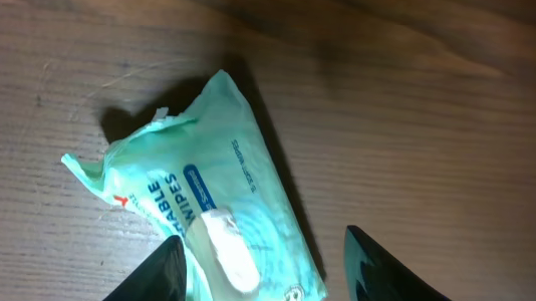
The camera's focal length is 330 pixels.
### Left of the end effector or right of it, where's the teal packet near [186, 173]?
left

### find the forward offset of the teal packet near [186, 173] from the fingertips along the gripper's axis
2 centimetres

